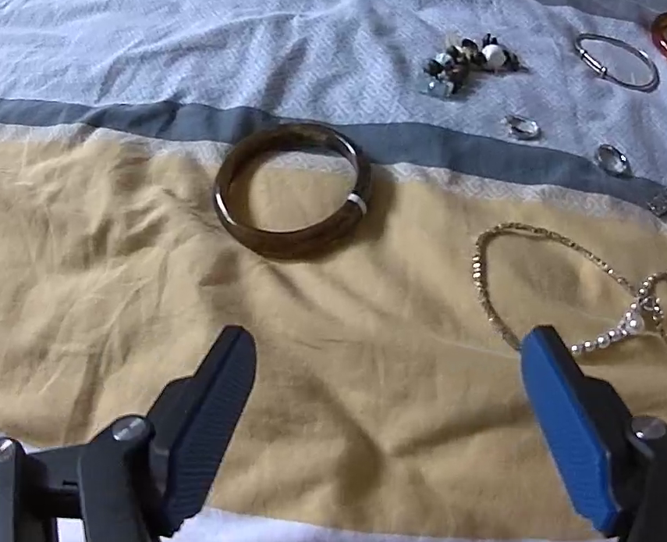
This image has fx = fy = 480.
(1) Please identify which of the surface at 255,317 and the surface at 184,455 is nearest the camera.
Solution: surface at 184,455
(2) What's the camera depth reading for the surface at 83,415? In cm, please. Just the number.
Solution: 17.1
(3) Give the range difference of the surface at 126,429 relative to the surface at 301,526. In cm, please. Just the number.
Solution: -6.7
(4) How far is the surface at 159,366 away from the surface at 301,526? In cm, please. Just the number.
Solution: 8.0
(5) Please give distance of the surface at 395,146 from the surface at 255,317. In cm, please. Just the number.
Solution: 11.0
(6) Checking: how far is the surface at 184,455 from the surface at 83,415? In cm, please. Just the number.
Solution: 12.6
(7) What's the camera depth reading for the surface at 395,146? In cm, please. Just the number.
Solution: 23.1
